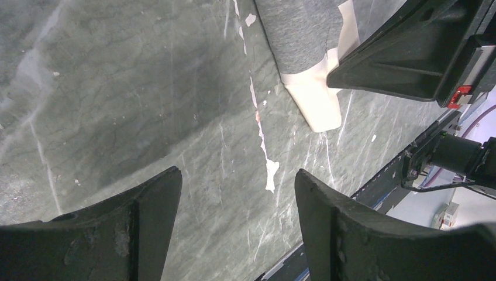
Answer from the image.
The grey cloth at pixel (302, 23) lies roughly 106 mm from the fingertips.
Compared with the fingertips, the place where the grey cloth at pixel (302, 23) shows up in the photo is higher.
